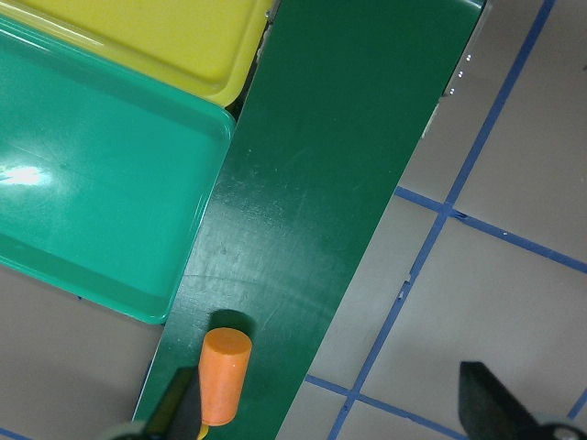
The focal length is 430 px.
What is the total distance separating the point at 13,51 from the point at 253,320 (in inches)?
14.19

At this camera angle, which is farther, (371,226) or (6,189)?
(6,189)

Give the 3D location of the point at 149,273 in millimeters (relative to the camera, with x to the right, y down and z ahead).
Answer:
(-166, 59, 486)

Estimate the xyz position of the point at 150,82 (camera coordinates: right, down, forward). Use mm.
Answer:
(-136, -131, 402)

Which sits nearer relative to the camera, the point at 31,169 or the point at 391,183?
the point at 391,183

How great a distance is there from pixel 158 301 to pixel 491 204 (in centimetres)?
38.0

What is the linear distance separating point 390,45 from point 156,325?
1.296 ft

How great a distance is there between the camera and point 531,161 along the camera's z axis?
43.2cm

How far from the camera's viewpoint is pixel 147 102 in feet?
1.400

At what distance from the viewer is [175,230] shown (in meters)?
0.469

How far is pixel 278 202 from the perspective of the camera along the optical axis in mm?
385

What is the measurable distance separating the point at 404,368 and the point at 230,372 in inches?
8.53

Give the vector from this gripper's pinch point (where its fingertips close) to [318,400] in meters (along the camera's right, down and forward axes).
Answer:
(0.017, 0.160, 0.357)

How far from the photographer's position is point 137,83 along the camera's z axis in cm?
40.2

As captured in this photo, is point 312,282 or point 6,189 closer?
point 312,282

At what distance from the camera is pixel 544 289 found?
0.467 m

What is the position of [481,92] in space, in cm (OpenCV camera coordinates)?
(18.4, -12.7, 41.7)

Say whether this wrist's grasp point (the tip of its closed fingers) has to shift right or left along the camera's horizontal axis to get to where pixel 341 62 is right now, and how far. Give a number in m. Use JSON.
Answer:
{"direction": "right", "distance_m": 0.027}

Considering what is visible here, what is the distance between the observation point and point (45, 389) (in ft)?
1.758

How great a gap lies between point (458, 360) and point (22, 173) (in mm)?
531

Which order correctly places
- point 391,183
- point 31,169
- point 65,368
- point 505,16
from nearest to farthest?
point 391,183 → point 505,16 → point 31,169 → point 65,368

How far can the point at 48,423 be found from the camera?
551 mm

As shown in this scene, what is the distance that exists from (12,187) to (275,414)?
0.375 metres

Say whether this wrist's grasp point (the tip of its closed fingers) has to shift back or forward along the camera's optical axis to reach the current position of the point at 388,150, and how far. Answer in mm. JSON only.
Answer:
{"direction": "forward", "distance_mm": 204}

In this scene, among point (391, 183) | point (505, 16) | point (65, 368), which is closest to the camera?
point (391, 183)

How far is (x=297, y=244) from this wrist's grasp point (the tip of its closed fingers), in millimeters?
235

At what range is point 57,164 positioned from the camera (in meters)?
0.454
